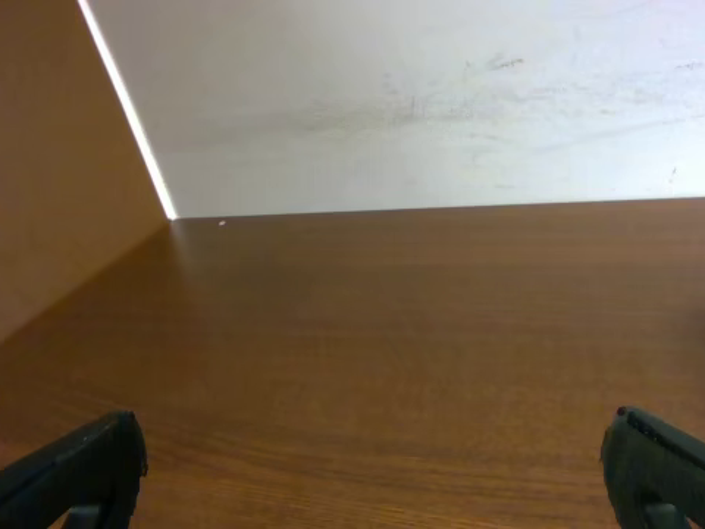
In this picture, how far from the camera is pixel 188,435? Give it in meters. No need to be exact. It's about 0.35 m away.
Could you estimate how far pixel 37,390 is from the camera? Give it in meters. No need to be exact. Pixel 37,390 sits about 0.43 m away.
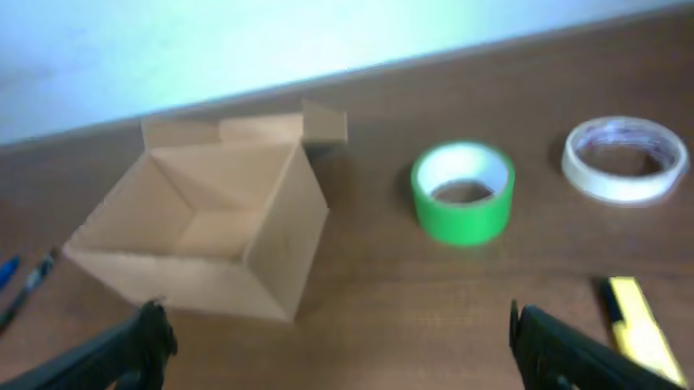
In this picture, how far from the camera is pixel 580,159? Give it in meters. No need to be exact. It's about 0.36 m away.
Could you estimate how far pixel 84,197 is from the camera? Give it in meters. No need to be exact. Pixel 84,197 sits about 0.56 m away.
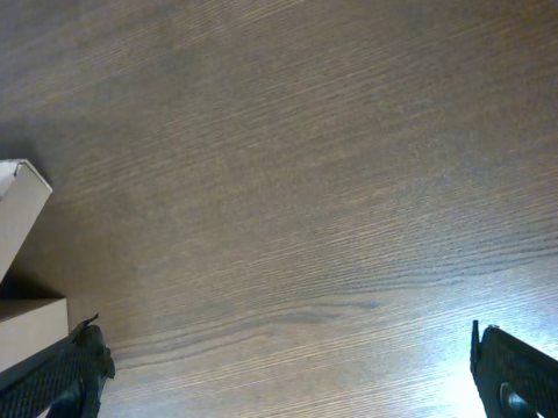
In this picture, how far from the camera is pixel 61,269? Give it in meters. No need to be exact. It's about 0.38 m away.
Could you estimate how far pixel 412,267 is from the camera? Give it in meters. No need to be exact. Pixel 412,267 sits about 0.32 m away.
